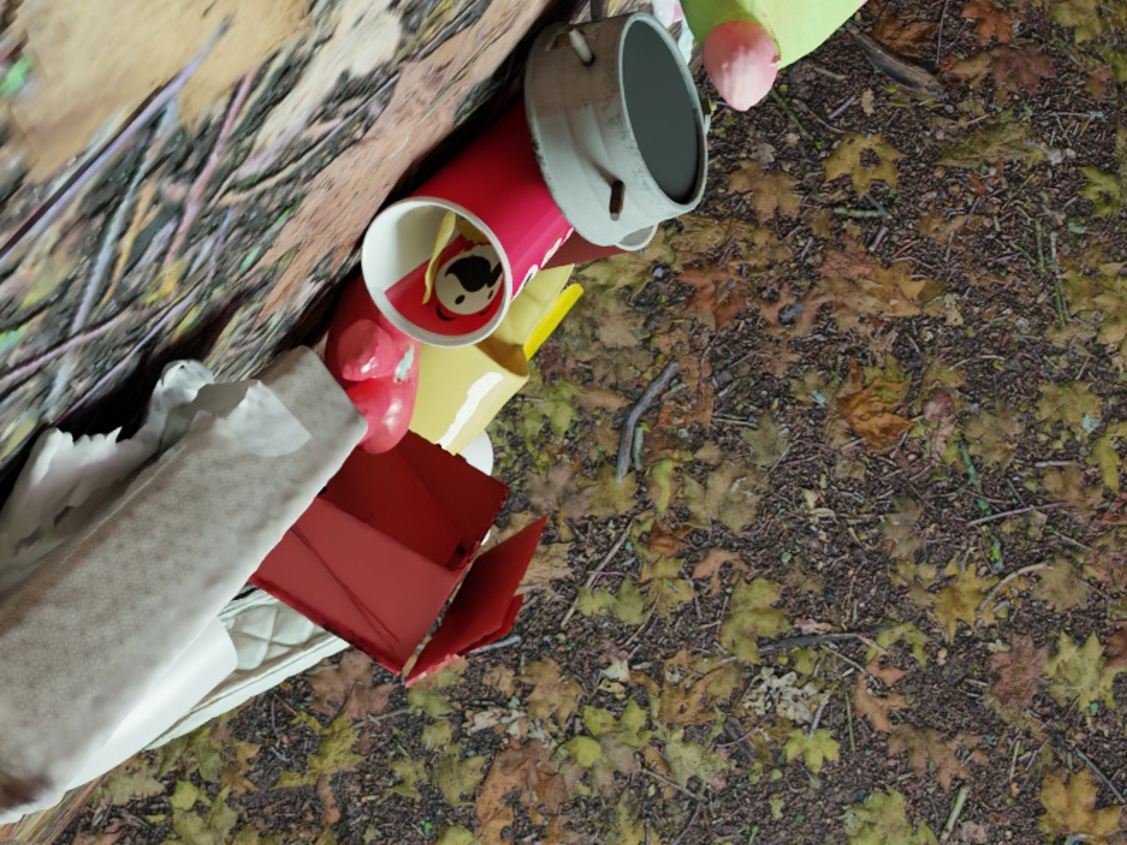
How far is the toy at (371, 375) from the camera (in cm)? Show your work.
Opposite edges: (345, 289), (405, 435)
Physical size ≈ 7.6 cm
Size in the image = √((405 - 345)² + (435 - 289)²) = 158 px
Focal length ≈ 1300 px
Depth = focal length · physical size / size in the image = 1300 · 7.6 / 158 = 62.5 cm
